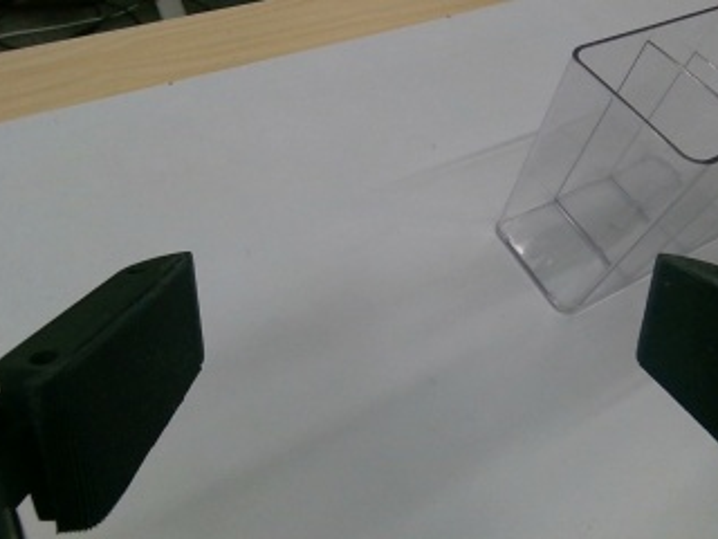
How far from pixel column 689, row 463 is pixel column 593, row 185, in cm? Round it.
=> Approximately 12cm
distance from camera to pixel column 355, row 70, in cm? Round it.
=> Approximately 31cm
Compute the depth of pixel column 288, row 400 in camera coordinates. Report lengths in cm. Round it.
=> Approximately 20cm
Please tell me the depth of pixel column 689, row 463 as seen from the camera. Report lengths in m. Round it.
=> Approximately 0.19m
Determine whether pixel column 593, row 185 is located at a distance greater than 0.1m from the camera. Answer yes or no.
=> Yes
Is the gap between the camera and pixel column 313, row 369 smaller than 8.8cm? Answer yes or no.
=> No
